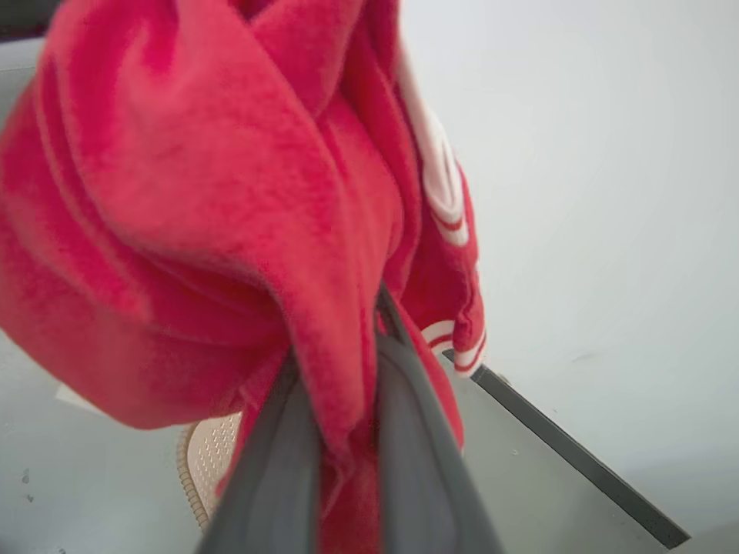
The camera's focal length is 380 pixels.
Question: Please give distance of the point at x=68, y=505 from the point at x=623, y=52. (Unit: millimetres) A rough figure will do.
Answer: About 842 mm

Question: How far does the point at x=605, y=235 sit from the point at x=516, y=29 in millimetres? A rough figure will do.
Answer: About 285 mm

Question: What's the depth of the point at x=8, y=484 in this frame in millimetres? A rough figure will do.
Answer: About 428 mm

